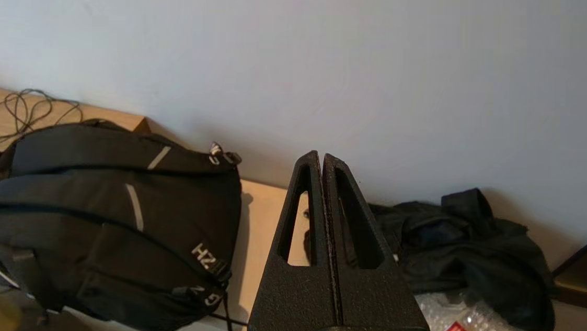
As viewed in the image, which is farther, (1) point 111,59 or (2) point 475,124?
(1) point 111,59

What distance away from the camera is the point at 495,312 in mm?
629

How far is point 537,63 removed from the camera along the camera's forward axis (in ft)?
1.654

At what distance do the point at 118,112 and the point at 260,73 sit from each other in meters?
0.401

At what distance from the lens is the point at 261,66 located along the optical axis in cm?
62.9

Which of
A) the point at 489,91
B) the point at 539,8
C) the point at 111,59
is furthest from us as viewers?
the point at 111,59

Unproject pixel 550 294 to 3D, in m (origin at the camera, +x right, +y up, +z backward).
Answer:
(0.450, -0.225, -0.584)

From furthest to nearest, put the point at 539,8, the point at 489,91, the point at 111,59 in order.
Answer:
the point at 111,59 → the point at 489,91 → the point at 539,8

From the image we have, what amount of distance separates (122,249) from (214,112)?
349 mm

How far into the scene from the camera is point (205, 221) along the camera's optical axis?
57.7cm

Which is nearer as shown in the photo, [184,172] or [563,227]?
[184,172]

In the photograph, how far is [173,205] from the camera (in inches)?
22.02

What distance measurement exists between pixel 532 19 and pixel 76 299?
2.479 feet

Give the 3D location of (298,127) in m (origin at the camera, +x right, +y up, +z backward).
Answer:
(0.010, 0.078, -0.710)

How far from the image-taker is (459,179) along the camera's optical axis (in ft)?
2.279

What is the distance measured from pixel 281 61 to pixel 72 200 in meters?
0.405

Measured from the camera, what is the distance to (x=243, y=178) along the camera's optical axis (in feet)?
2.882

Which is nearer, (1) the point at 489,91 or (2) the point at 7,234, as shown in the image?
(2) the point at 7,234

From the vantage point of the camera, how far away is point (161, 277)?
505 millimetres

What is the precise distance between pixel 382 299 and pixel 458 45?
21.28 inches

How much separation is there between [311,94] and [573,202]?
0.558 m

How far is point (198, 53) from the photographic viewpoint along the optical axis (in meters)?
0.646

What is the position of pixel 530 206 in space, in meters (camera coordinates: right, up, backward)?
(0.491, -0.085, -0.699)
